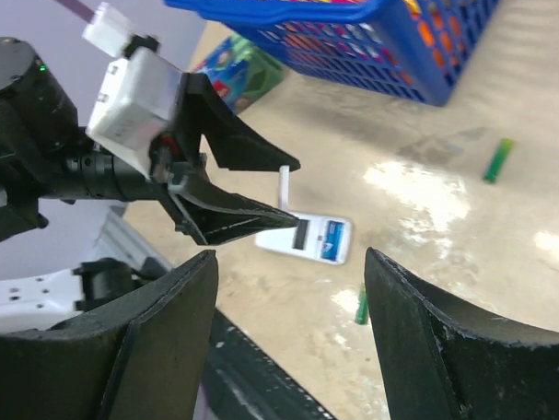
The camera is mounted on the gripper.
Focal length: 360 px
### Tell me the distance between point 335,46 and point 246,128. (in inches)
4.8

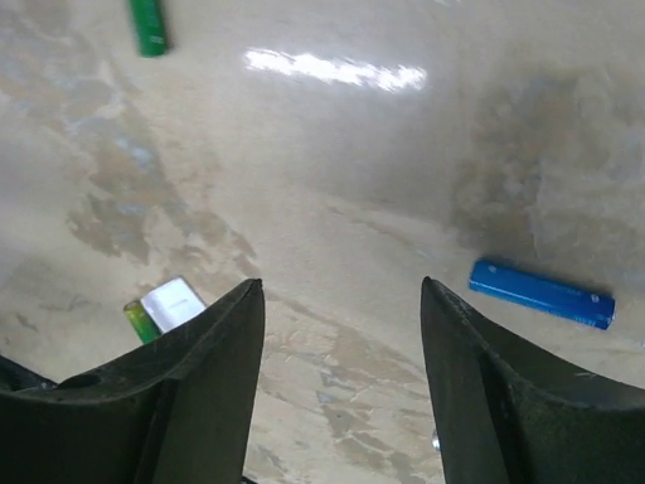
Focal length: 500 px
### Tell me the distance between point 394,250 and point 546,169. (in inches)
2.4

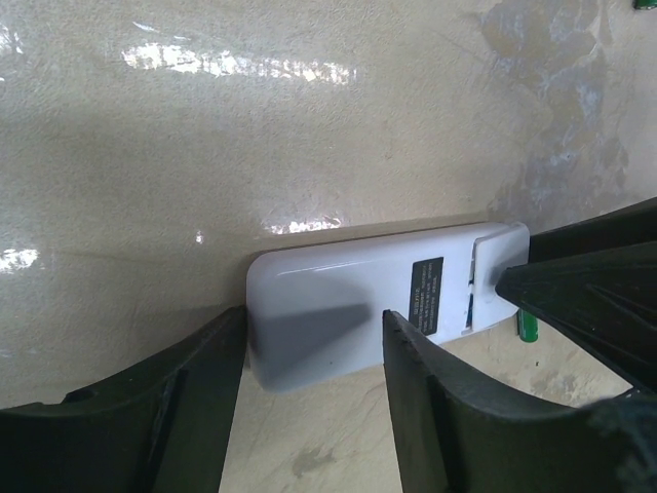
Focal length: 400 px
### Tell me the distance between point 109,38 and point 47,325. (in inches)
3.4

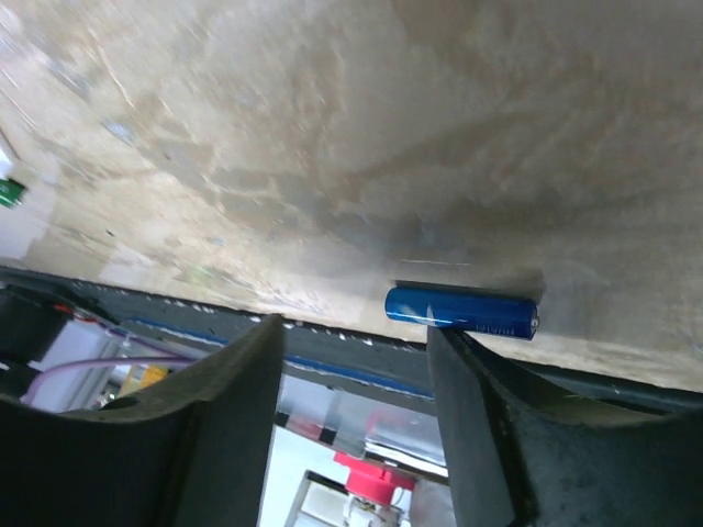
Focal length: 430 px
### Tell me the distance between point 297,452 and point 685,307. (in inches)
103.8

